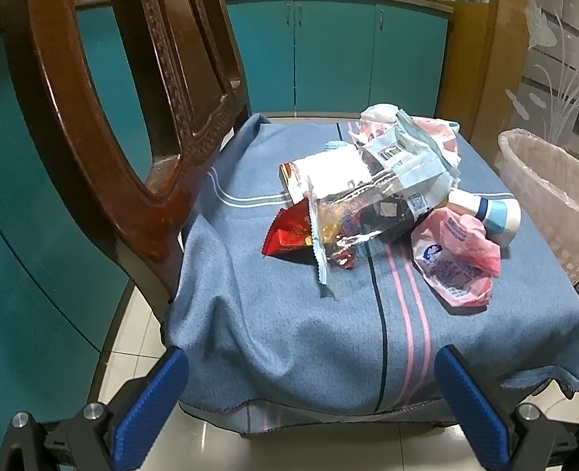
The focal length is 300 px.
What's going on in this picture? A gripper's two fingers reach in from the bottom of the view toward a small heap of crumpled packaging on a cloth-covered surface, with teal panels behind it.
Which one is closer up, the surface at (267, 355) or the red packet located at (288, 238)? surface at (267, 355)
Estimate the true distance between the surface at (267, 355) and the red packet located at (288, 238). [m] Digits only. 0.101
i need the depth for the point located at (494, 209)
[m] Digits only. 0.230
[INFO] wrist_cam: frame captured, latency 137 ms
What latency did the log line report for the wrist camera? 137 ms
Which one is closer to the lens, the blue cloth located at (322, 331) or the point located at (563, 204), in this image? blue cloth
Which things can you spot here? I can see crumpled wrappers and packaging, a striped blue cloth, a dark brown wooden frame, teal panels, a pale container at the right edge and two blue gripper fingers.
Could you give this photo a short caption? Crumpled wrappers piled on cloth
